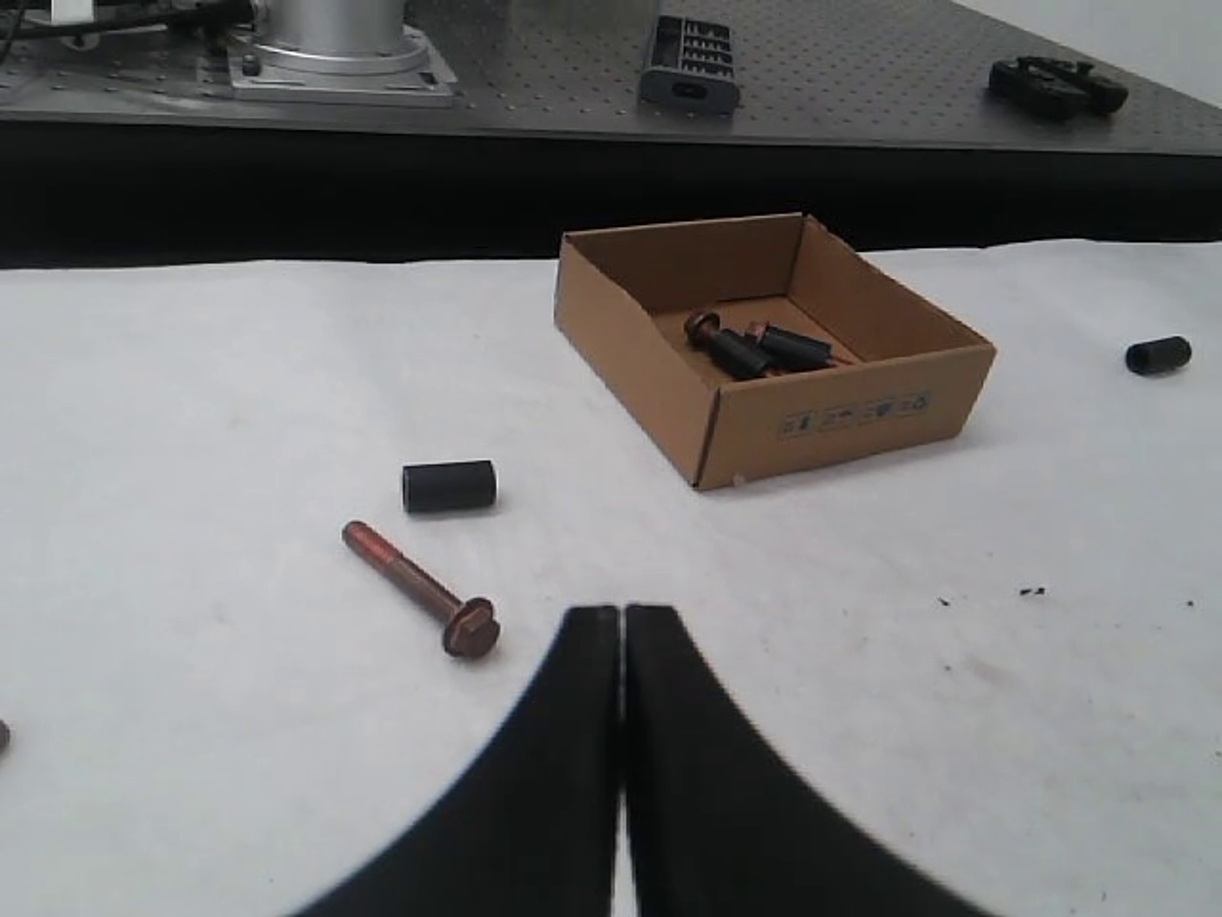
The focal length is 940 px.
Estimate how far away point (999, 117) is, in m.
0.737
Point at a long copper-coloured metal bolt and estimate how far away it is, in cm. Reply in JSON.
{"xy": [472, 631], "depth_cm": 28.9}
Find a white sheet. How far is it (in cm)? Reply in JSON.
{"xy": [235, 715], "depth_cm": 26.9}
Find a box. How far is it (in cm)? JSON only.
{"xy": [694, 262], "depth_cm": 50.1}
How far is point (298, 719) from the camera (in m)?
0.271
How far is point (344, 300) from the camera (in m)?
0.471
